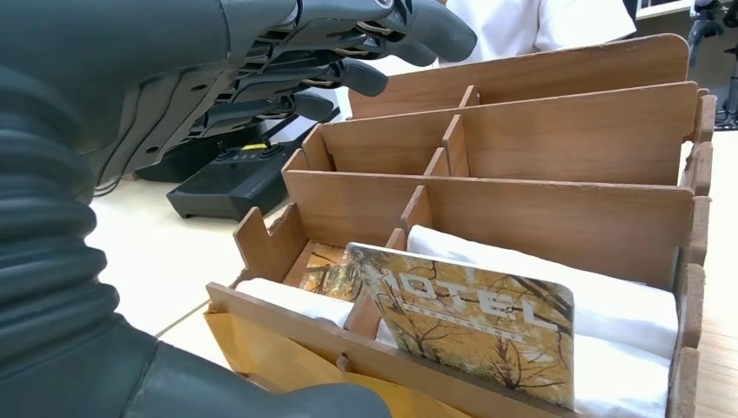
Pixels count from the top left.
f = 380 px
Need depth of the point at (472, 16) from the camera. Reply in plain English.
It's 27 in away.
